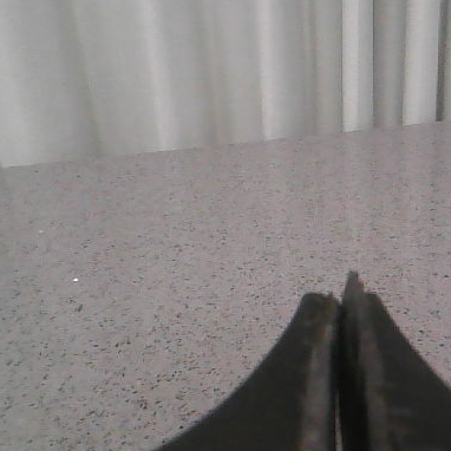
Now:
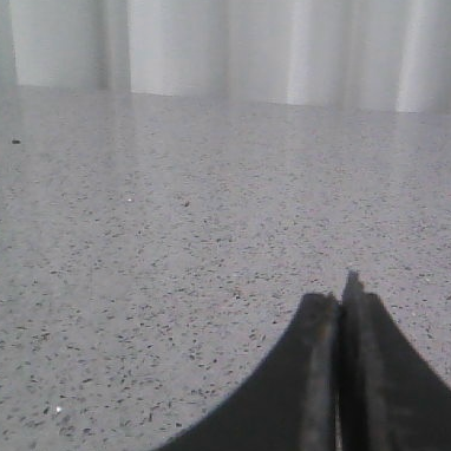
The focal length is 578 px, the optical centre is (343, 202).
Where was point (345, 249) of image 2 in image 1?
[235, 327]
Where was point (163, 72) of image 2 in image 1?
[25, 143]
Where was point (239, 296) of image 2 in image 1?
[145, 406]
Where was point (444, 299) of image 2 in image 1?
hidden
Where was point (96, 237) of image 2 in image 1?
out of view
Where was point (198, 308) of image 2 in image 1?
[111, 429]
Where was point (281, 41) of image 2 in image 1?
[141, 93]
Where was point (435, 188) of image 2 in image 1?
[309, 232]
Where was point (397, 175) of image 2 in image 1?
[274, 223]
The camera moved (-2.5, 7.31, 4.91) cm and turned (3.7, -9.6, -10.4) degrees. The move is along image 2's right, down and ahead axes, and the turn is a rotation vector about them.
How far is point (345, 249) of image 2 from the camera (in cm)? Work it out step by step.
Same point in image 1: (235, 327)
Lens distortion: small
With the camera's turn undone = (235, 327) rotated by (-3.7, 9.6, 10.4) degrees = (308, 351)
Disparity in y = 351 − 249 = 102 px
Pixels from centre = 351 − 202 = 149 px
Depth = (focal length × move down − pixels from centre × move ahead) / disparity = (578 × 7.31 − 149 × 4.91) / 102 = (4225.18 − 731.59) / 102 = 3493.59 / 102 = 34.3 cm
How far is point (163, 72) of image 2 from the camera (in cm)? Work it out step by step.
Same point in image 1: (25, 143)
Lens distortion: small
With the camera's turn undone = (25, 143) rotated by (-3.7, 9.6, 10.4) degrees = (154, 140)
Disparity in y = 140 − 72 = 68 px
Pixels from centre = 140 − 202 = -62 px
Depth = (focal length × move down − pixels from centre × move ahead) / disparity = (578 × 7.31 − (-62) × 4.91) / 68 = (4225.18 − (-304.42)) / 68 = 4529.6 / 68 = 66.6 cm
